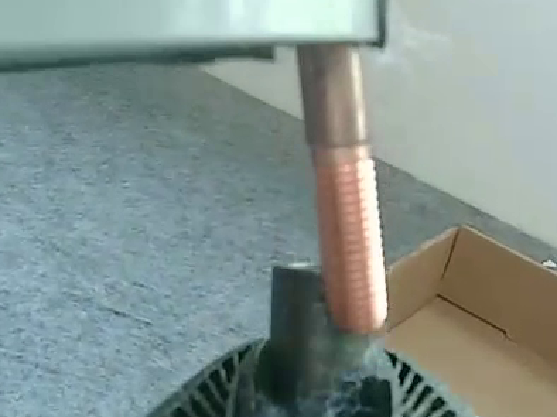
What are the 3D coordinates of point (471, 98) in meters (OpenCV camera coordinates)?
(0.153, -0.088, 0.497)

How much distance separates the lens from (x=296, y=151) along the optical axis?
56.0 centimetres

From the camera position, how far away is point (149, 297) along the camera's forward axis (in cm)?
35.4

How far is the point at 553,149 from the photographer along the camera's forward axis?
0.458 metres

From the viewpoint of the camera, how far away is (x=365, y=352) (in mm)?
108

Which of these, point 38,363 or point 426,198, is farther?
point 426,198

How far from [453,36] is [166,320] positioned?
0.316m

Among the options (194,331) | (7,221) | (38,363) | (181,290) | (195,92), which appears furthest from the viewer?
(195,92)

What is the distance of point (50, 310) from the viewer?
33.5 centimetres

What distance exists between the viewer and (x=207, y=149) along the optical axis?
0.538 m

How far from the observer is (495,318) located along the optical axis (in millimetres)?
360

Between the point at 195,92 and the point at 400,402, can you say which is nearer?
the point at 400,402

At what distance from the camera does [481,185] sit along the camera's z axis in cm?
50.8

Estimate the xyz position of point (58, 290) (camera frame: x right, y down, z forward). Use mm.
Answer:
(-114, 43, 350)

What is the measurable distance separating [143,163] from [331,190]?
418mm

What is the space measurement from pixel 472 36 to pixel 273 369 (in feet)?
1.412

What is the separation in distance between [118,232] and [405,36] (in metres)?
0.283

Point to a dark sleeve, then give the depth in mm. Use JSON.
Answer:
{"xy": [304, 347], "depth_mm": 107}
